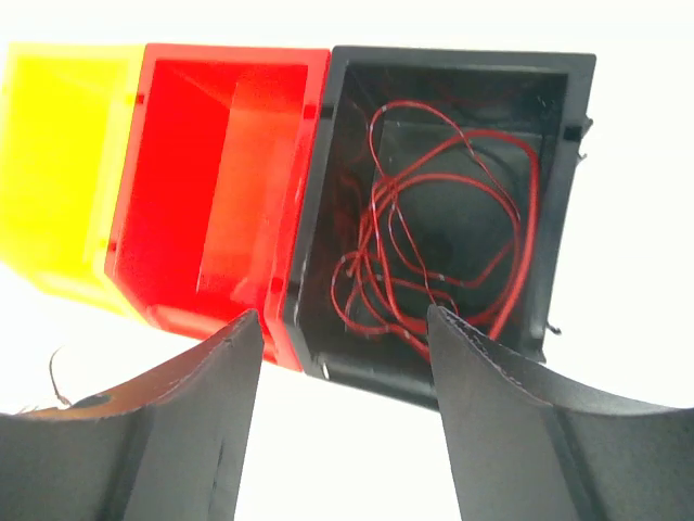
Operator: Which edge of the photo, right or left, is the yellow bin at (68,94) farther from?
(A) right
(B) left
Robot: (A) right
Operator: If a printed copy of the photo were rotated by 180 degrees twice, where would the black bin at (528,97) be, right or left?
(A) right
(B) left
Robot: (A) right
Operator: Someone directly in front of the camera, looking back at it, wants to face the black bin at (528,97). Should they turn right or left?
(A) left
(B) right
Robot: (A) left
